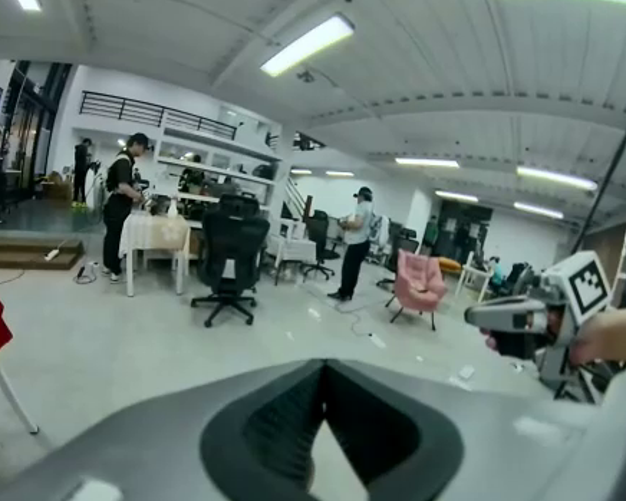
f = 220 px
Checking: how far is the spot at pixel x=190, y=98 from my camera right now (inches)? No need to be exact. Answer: 261
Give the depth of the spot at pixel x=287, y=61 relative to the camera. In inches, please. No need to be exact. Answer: 68
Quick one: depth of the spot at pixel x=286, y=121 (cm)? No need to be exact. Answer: 382
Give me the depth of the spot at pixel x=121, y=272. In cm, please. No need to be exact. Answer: 201
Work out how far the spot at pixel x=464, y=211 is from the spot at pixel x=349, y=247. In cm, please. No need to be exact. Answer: 427
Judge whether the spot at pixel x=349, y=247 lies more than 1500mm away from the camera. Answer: Yes.
